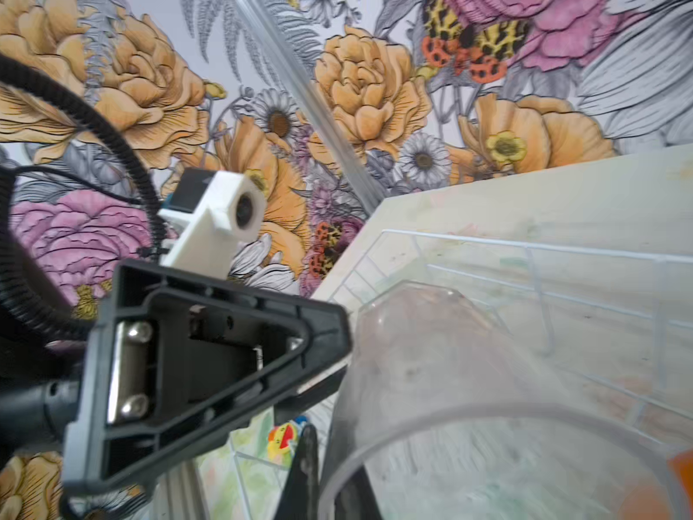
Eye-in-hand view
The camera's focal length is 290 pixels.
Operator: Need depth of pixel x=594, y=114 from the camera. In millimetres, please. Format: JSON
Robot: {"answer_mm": 435}
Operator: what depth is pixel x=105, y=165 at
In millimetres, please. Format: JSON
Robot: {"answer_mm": 495}
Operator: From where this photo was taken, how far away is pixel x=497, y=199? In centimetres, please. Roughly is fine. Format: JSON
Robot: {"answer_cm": 52}
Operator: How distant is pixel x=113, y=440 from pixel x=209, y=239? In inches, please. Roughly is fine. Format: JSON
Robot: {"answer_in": 4}
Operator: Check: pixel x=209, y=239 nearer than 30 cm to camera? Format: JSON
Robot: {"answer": true}
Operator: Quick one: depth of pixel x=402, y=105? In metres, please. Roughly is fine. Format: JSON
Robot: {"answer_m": 0.60}
